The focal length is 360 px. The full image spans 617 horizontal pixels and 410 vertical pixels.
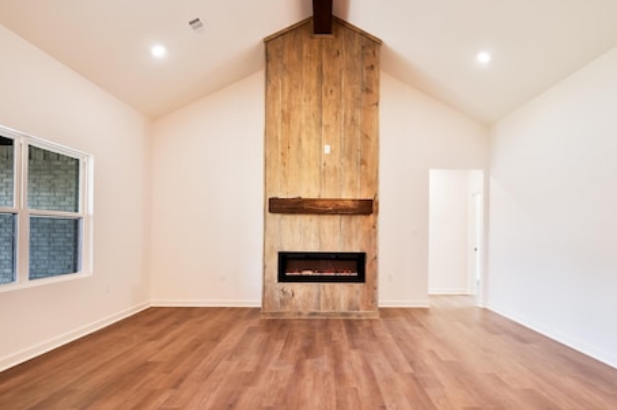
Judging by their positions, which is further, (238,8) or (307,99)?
(307,99)

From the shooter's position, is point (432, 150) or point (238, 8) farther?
point (432, 150)

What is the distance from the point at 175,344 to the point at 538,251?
432 centimetres

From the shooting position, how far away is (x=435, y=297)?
6.46m

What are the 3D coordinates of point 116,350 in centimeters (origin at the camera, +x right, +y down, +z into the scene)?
(-185, 142, 349)

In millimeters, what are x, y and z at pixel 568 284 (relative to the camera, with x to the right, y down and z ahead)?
(2777, 855, 3749)

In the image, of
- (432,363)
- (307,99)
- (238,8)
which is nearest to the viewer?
(432,363)

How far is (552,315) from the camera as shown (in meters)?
3.98

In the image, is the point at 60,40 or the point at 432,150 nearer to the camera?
the point at 60,40

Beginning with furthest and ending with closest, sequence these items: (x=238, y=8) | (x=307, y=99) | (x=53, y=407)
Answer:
1. (x=307, y=99)
2. (x=238, y=8)
3. (x=53, y=407)

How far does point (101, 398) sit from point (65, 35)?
3212 millimetres

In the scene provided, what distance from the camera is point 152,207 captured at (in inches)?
232

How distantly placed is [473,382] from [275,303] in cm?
279

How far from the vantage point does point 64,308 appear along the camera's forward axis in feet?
12.4

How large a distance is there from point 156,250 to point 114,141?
181 centimetres

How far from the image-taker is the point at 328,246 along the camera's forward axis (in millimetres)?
5012

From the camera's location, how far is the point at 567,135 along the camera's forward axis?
3.93 metres

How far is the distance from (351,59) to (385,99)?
1114mm

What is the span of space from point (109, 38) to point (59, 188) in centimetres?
164

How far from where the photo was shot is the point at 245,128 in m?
5.95

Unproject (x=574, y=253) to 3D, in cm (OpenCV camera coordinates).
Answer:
(278, 51, 369)

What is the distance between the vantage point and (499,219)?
213 inches

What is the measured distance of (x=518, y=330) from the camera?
14.0 feet
